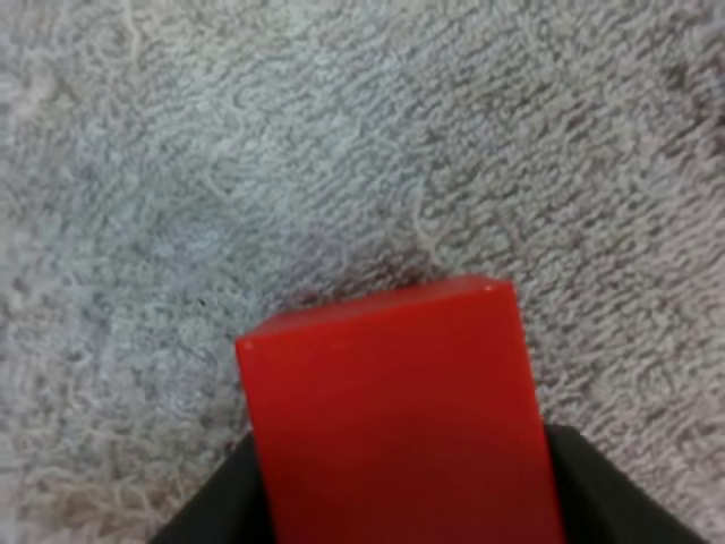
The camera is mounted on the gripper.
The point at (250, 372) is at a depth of 9.1 cm.
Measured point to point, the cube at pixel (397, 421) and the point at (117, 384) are 6.0 cm apart.
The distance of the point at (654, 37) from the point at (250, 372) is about 9.0 cm.
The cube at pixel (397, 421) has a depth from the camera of 9.1 cm.
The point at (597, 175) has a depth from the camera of 12.4 cm.
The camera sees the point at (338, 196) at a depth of 12.1 cm.
